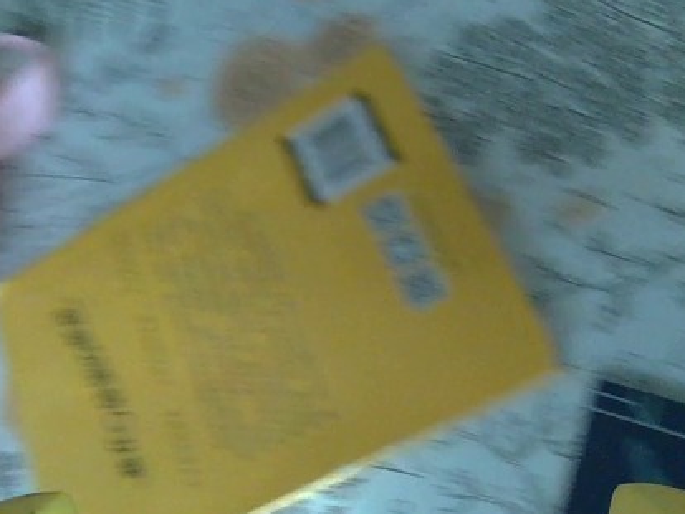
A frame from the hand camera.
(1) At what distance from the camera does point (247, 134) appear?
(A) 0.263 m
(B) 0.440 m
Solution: (A)
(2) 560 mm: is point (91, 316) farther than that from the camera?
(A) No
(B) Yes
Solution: (A)
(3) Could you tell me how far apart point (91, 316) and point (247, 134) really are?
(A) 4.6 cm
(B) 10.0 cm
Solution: (B)
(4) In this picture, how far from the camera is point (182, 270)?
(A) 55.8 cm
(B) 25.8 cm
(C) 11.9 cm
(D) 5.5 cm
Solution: (B)
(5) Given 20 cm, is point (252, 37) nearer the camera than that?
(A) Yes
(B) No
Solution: (B)
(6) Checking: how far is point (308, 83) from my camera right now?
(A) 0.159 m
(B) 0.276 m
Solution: (B)
